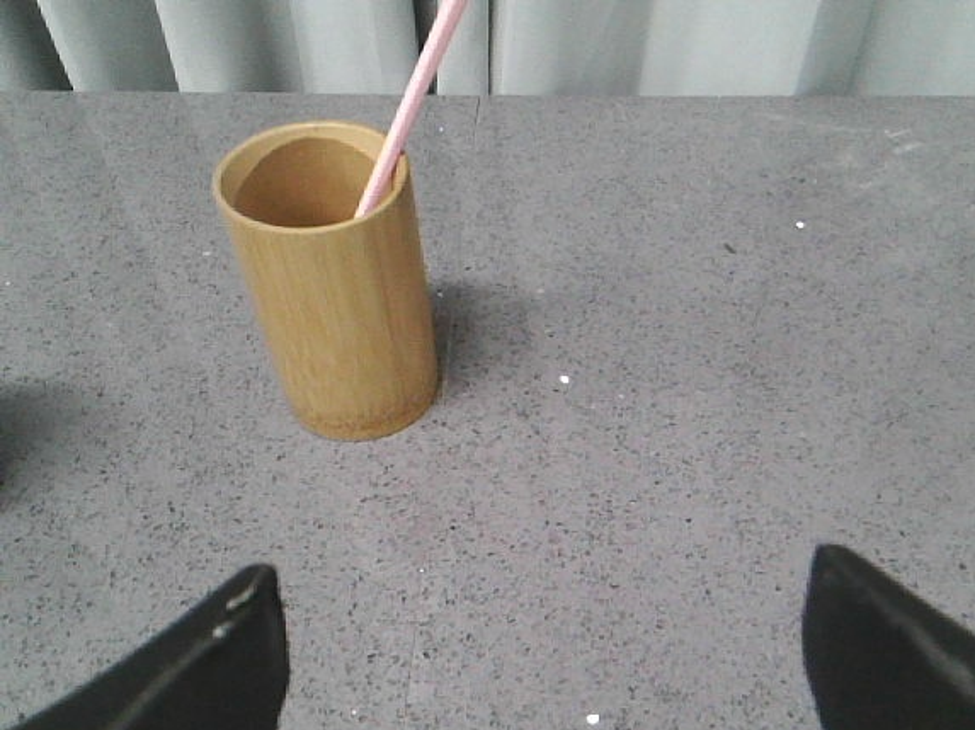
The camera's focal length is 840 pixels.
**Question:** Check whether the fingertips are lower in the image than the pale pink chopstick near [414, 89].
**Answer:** Yes.

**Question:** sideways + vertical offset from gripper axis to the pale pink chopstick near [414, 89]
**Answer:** Go 5.5 centimetres left and 6.5 centimetres up.

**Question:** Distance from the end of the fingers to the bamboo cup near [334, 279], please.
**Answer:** My estimate: 24.1 centimetres.

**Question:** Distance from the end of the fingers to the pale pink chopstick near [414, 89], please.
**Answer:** My estimate: 27.2 centimetres.

